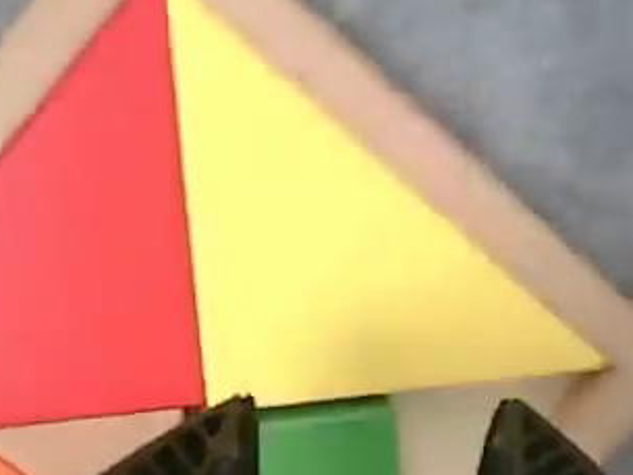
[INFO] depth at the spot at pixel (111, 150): 148 millimetres.
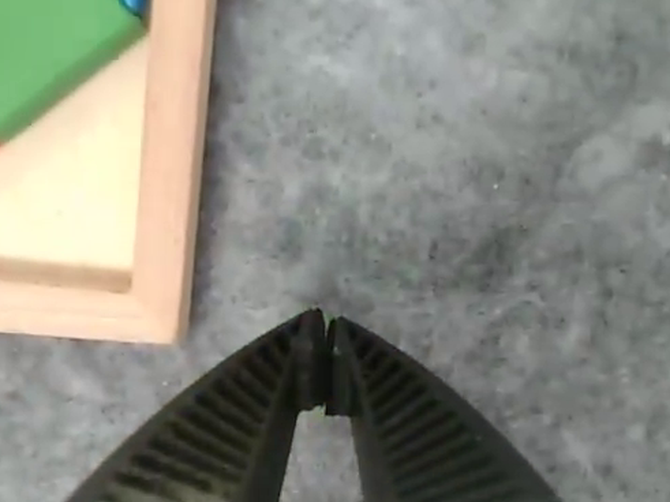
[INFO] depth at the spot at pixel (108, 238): 126 millimetres.
